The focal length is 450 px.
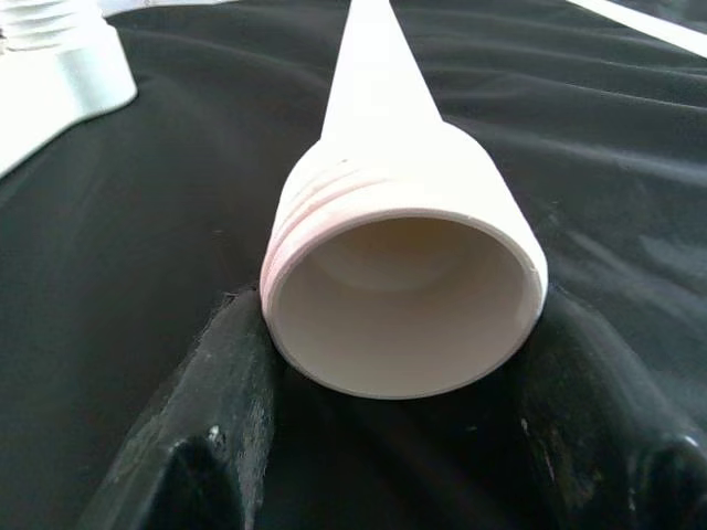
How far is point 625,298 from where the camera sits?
0.382ft

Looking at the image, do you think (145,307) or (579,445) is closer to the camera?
(579,445)

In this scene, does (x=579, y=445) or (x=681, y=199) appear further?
(x=681, y=199)

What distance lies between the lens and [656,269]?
12.3 cm

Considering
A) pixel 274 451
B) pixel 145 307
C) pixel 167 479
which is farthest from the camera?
pixel 145 307

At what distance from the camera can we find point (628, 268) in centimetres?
12.5

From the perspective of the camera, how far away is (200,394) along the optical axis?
0.200 ft

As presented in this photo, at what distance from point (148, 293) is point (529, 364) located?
109mm

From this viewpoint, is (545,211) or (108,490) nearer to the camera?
(108,490)

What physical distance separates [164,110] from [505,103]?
0.169 m

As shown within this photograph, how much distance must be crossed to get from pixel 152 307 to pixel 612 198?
0.484ft

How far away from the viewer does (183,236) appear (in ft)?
0.503

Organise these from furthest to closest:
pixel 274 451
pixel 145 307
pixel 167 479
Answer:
pixel 145 307
pixel 274 451
pixel 167 479

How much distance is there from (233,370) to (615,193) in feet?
0.451

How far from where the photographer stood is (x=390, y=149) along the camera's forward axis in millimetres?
75

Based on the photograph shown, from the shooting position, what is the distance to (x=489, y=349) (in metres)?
0.079

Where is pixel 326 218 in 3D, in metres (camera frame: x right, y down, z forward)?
(-0.004, -0.006, 0.066)

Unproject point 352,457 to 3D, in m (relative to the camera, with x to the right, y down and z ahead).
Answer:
(0.000, 0.040, 0.089)

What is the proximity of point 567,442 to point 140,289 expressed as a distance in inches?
4.74

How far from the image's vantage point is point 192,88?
246 mm

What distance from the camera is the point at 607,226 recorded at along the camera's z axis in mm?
138

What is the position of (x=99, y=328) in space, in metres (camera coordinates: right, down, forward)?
(-0.071, 0.020, 0.126)

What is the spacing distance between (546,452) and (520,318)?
0.070 feet
